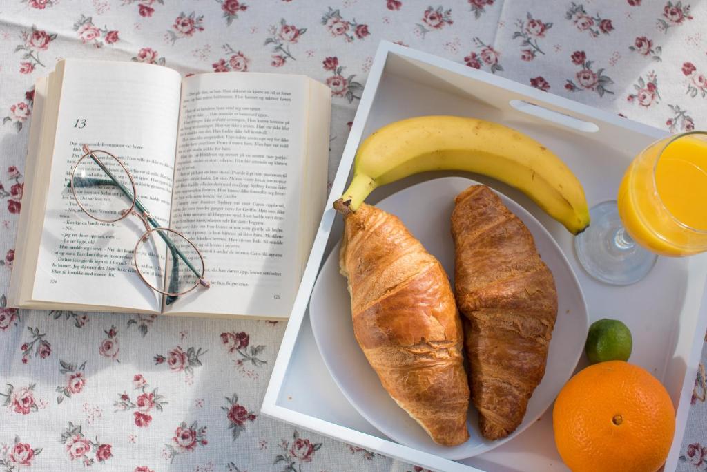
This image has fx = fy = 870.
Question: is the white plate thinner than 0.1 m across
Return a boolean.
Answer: False

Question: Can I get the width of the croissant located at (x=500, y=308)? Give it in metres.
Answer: 0.069 m.

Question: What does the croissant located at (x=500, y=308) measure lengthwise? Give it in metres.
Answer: 0.176 m.

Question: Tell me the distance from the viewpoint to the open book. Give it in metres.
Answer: 0.695 m.

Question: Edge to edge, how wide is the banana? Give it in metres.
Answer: 0.039 m.

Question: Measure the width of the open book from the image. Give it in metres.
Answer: 0.241 m.

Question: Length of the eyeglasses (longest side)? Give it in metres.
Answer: 0.133 m.

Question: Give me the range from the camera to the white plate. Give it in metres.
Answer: 0.686 m.

